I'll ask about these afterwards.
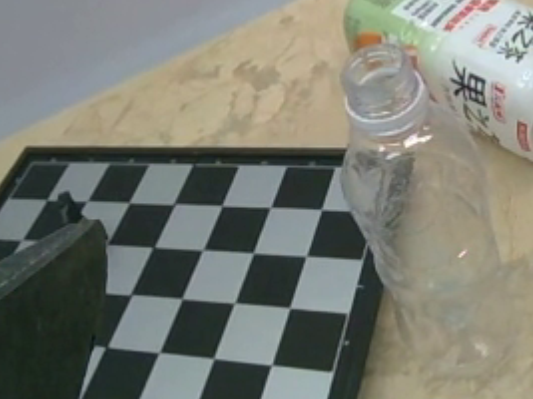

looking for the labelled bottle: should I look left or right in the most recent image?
right
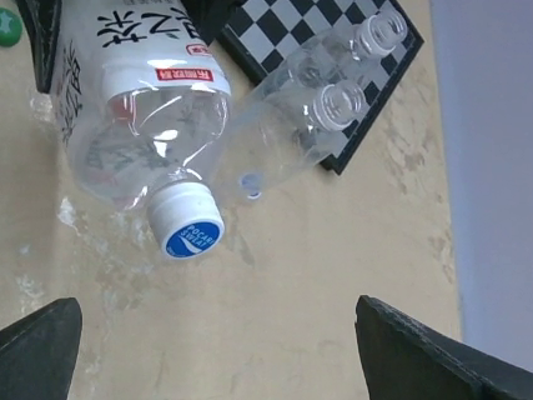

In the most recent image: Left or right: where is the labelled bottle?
left
